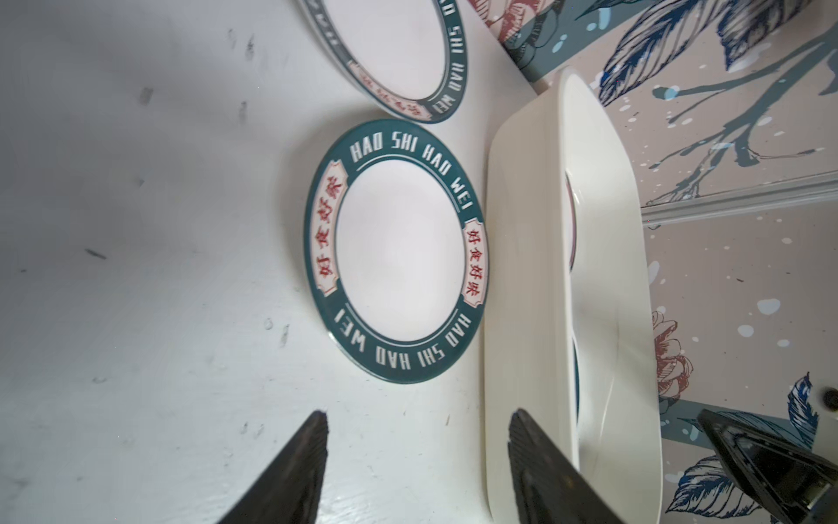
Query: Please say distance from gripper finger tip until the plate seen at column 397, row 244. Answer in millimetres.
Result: ~145 millimetres
